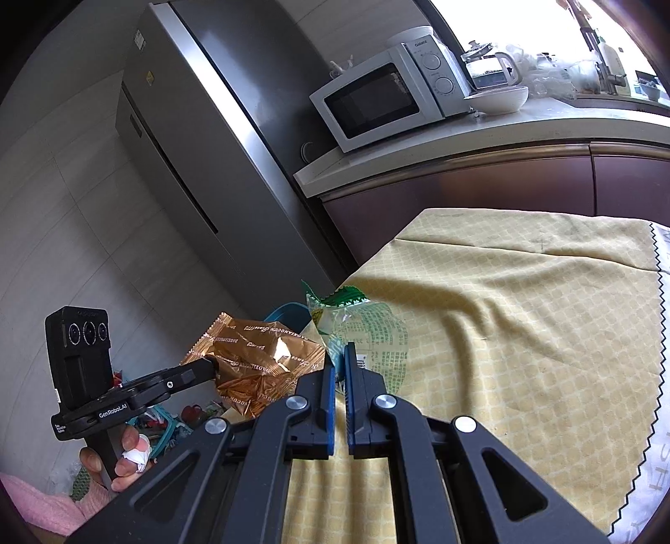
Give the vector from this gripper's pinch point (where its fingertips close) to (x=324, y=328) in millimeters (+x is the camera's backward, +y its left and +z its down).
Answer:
(-3, 7, -17)

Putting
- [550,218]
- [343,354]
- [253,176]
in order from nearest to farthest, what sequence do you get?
[343,354]
[550,218]
[253,176]

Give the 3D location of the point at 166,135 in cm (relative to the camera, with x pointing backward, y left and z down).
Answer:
(-68.9, 65.4, -59.2)

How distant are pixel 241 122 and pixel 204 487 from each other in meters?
0.780

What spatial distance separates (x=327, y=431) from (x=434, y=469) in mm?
34

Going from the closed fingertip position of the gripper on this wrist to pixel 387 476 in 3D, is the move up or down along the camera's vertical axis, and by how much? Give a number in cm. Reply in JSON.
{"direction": "down", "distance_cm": 8.8}

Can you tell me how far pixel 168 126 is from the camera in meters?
0.645

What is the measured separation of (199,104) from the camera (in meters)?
0.523

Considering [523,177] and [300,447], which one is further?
[523,177]

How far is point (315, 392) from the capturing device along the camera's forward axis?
0.087 metres

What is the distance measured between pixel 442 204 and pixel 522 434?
0.522 metres

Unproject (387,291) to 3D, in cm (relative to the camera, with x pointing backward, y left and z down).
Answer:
(-28.5, -5.6, 0.2)

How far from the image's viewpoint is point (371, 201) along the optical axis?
636mm

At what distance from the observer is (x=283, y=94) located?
2.184 feet

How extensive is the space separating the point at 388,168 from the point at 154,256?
4.264 ft

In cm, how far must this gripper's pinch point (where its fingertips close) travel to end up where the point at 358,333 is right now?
1.8

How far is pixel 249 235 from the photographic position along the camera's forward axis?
891mm

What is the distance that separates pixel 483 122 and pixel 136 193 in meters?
1.585

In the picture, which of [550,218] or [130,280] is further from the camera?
[130,280]

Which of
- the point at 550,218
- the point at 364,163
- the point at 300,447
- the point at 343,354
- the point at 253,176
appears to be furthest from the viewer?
the point at 253,176

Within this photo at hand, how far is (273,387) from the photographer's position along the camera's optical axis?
0.532 ft

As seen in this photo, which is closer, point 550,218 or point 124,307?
point 550,218

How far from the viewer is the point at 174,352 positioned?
4.113 feet

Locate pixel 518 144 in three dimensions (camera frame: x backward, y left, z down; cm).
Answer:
(-34.1, -34.7, -27.7)

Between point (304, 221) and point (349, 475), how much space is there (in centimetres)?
69.9

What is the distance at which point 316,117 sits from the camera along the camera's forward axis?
77.5 cm

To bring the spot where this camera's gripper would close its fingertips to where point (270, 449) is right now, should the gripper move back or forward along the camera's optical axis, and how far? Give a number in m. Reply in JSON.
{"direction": "back", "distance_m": 0.073}
